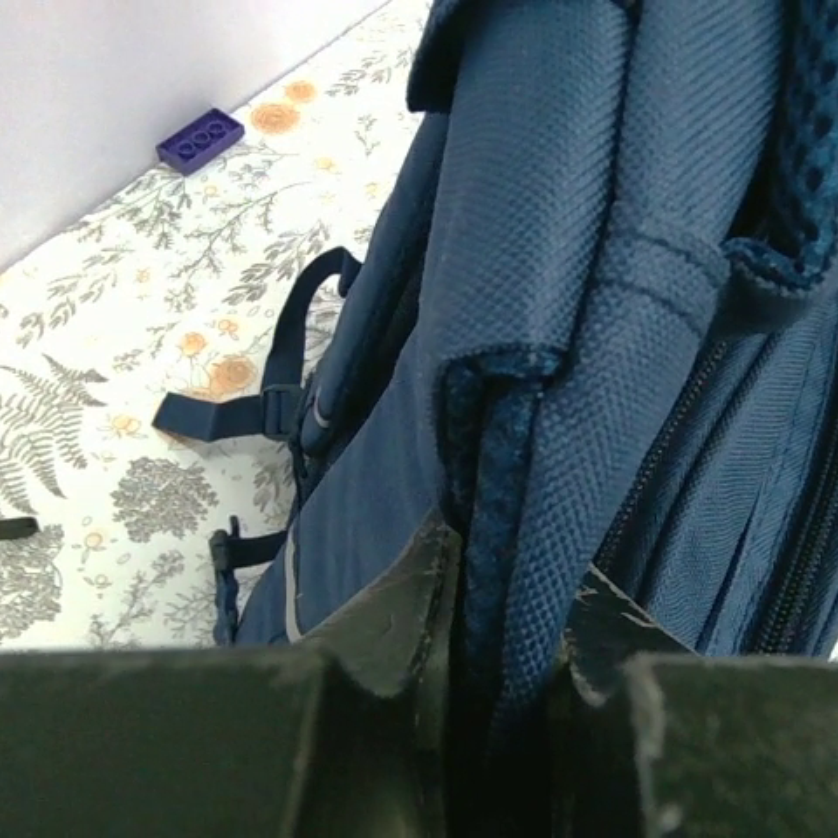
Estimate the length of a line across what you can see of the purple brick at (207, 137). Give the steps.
True size ≈ 6.7 cm
Opposite edges: (168, 164), (234, 119)
Apparent size = √((234 - 168)² + (164 - 119)²) = 80 px
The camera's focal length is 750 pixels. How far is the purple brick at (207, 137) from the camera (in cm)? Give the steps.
Distance from the camera = focal length × true size / apparent size = 750 × 6.7 / 80 = 62.8 cm
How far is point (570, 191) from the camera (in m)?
0.083
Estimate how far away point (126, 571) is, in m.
0.445
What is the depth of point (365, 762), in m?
0.042
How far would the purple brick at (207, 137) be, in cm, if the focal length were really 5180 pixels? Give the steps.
Distance from the camera = focal length × true size / apparent size = 5180 × 6.7 / 80 = 433.8 cm
